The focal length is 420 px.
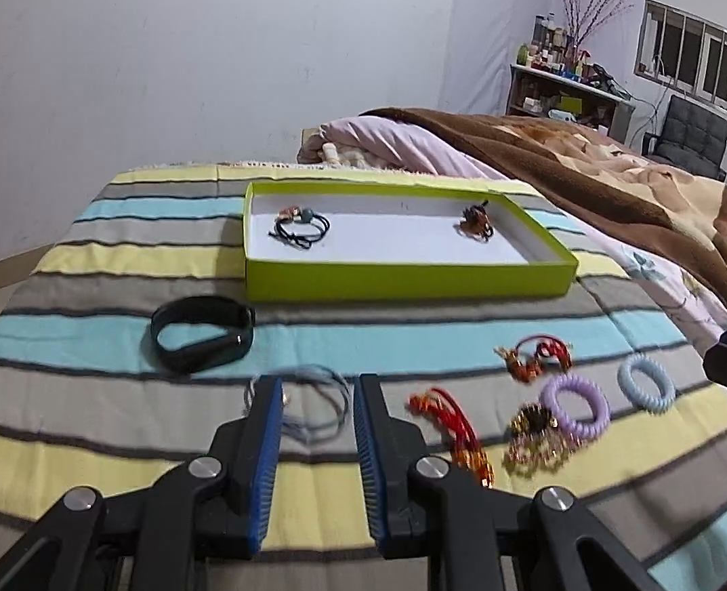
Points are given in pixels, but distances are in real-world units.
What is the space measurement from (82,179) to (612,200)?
139.2 centimetres

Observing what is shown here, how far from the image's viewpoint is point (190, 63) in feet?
3.463

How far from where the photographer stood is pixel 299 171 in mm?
501

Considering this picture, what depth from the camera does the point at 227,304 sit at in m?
0.254

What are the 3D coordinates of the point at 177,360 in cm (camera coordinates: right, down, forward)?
(-10.4, 3.7, 21.6)

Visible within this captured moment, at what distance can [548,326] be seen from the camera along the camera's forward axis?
1.012 ft

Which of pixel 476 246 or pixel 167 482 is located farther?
pixel 476 246

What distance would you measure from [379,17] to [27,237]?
59.90 inches

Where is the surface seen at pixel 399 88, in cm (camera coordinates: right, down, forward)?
(17.7, -90.5, 167.5)

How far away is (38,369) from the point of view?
0.632 feet

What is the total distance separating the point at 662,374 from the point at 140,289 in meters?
0.406

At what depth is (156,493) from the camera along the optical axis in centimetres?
6.5

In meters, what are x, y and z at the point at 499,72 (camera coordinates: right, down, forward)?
(0.833, -1.284, 2.101)

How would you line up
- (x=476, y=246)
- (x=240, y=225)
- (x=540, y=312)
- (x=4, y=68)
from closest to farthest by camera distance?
(x=540, y=312), (x=240, y=225), (x=476, y=246), (x=4, y=68)

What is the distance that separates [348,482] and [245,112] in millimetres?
1360

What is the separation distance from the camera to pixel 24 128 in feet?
2.664

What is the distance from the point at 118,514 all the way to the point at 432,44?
2.034 m

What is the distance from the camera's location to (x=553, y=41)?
83.81 inches

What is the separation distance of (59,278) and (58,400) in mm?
129

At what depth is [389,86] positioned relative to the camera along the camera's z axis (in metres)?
1.633

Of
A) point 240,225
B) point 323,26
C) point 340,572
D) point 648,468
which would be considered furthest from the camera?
point 323,26

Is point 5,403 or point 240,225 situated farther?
point 240,225

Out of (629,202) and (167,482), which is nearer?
(167,482)
